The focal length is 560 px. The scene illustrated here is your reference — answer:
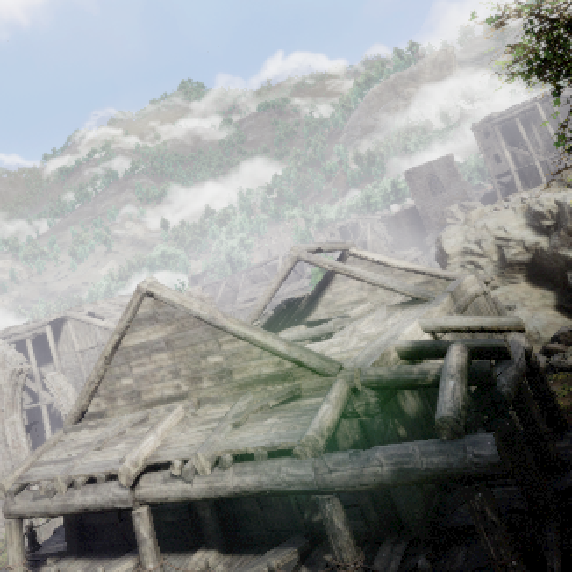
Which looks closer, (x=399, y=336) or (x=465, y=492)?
(x=465, y=492)

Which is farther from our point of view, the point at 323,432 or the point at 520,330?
the point at 520,330

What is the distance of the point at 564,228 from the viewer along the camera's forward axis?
30140 mm

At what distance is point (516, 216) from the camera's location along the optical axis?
1320 inches

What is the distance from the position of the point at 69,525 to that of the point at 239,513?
17.4ft

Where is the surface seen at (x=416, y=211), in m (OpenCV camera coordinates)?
(16.20, -9.97, 75.59)

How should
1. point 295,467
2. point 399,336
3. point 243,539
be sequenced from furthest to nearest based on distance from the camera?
point 399,336 → point 243,539 → point 295,467

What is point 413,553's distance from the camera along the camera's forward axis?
37.7ft

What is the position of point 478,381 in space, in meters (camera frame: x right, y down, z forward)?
(3.32, 1.61, 11.35)

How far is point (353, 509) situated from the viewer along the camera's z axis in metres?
13.8

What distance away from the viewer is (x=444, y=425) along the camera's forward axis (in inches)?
374

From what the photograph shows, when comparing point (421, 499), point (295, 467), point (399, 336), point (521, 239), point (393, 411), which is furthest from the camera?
point (521, 239)

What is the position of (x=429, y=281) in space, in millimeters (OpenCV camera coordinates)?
(5769, -367, 25365)

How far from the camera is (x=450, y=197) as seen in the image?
72.3m

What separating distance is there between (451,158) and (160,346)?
6396 cm

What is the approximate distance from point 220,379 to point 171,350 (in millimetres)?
1515

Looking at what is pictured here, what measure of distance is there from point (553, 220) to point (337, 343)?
19.1 metres

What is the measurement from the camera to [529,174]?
59.2m

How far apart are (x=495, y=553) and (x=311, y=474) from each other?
2.76 metres

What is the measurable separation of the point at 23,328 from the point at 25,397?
211 inches

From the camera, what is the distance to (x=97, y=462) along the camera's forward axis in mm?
13171

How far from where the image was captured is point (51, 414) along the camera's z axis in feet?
142

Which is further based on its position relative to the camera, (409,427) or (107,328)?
(107,328)
